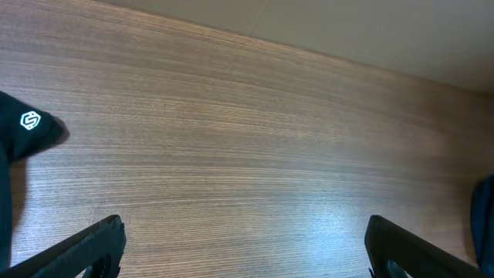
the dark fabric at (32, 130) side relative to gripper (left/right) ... left
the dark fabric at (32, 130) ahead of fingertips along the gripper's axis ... 0.164 m
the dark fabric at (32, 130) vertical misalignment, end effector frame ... down by 0.033 m
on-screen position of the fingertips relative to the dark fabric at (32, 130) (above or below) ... below
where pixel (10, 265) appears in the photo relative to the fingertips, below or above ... below
